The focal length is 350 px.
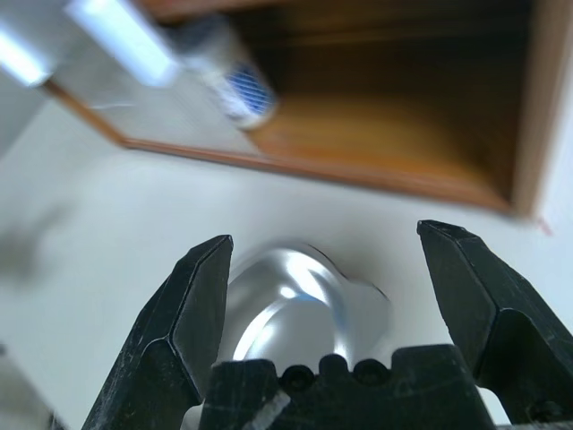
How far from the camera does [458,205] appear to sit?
22.7 cm

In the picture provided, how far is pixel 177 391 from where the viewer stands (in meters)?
0.070

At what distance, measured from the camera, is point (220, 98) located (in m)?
0.267

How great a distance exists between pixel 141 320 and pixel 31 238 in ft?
1.513

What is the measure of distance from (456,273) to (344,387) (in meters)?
0.041

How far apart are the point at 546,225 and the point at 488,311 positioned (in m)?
0.173

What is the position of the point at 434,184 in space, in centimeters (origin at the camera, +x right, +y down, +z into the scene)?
(9.4, -1.9, 22.1)

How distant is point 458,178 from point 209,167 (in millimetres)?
230

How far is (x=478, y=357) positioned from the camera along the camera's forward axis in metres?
0.072

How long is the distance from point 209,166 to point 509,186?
25.9cm

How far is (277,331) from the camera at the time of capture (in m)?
0.233

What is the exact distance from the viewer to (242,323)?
0.790 ft

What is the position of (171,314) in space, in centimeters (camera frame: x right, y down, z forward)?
(-2.3, 2.0, 7.0)

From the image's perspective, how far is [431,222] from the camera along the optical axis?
0.338ft

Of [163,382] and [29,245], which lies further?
[29,245]

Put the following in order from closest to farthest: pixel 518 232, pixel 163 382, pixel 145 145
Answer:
pixel 163 382, pixel 518 232, pixel 145 145

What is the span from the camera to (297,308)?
235mm

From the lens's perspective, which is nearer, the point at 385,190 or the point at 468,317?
the point at 468,317

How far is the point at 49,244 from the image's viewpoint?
40.7 cm

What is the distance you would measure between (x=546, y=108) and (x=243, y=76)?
206mm

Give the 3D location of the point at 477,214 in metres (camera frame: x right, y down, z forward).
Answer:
(0.121, 0.000, 0.220)

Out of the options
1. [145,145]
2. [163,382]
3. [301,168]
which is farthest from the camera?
[145,145]

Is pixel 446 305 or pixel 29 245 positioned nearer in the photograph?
pixel 446 305
